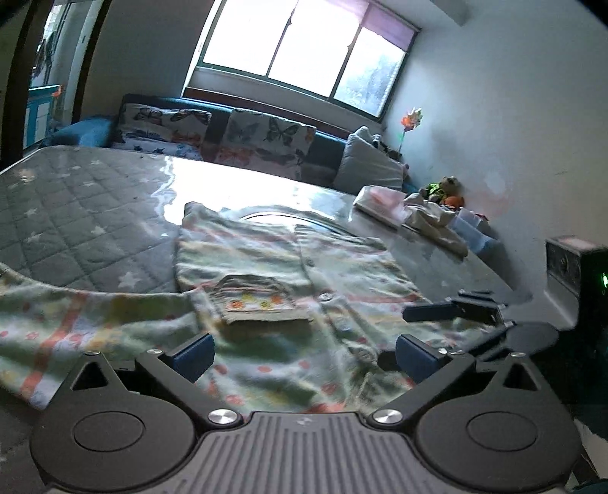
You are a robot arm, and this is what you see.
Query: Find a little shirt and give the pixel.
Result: 289,274
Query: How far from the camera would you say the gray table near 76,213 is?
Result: 10.6 inches.
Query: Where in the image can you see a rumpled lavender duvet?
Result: I can't spot any rumpled lavender duvet.
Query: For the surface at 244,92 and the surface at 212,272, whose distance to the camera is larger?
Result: The surface at 244,92.
